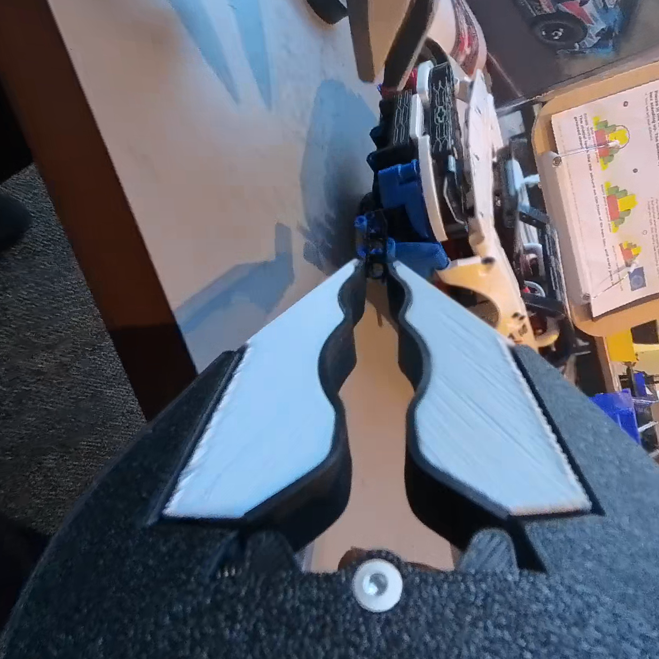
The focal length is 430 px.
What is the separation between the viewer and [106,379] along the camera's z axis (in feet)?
2.65

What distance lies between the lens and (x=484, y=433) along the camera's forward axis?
74mm

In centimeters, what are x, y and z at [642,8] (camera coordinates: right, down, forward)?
(31.8, -32.4, 37.9)

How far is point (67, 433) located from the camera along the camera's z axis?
0.75 m

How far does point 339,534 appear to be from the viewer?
0.17m

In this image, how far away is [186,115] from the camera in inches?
5.58

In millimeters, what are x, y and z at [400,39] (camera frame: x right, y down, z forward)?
(26, -99, 139)

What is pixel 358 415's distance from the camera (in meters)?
0.19

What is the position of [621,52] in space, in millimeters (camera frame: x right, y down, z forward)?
(308, -290, 398)

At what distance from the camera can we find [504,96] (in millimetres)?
472

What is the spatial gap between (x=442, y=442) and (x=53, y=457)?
806 mm

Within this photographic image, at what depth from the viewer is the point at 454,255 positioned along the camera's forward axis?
18.8 cm

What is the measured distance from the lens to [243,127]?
0.532 feet
